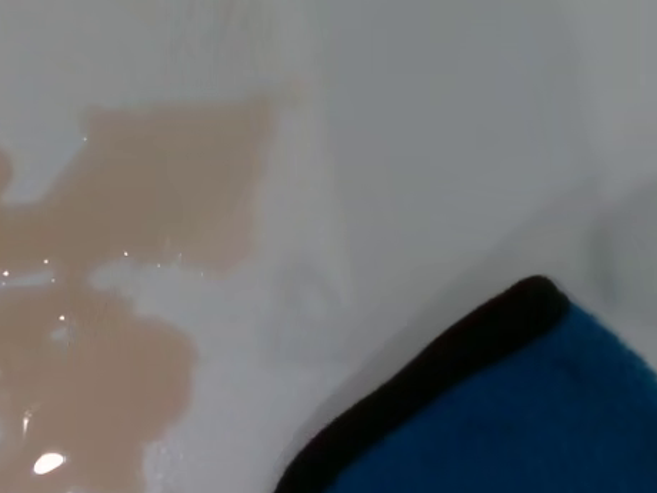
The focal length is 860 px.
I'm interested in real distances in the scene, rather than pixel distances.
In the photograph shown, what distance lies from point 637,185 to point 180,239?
9.7cm

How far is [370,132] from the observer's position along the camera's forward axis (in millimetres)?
182

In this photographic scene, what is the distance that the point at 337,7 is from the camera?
18.4cm

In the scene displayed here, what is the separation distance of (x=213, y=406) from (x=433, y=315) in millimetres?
49

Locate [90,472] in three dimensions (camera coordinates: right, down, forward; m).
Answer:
(-0.048, 0.045, 0.177)

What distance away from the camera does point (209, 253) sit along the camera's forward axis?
18.0 cm

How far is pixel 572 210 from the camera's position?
18.1 cm

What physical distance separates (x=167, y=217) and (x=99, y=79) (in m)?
0.033

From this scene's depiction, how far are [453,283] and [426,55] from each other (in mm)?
49

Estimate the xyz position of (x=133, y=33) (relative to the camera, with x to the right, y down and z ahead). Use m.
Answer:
(-0.041, -0.045, 0.184)

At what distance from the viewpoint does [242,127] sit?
18.2cm

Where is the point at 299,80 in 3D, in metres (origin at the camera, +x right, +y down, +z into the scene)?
(-0.006, -0.035, 0.183)

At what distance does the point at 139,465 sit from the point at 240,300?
0.039m

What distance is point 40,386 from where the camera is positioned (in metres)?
0.179

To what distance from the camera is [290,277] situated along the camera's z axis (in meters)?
0.180

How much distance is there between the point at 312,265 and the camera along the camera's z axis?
0.180 meters

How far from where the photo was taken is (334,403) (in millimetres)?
179

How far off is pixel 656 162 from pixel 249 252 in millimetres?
88
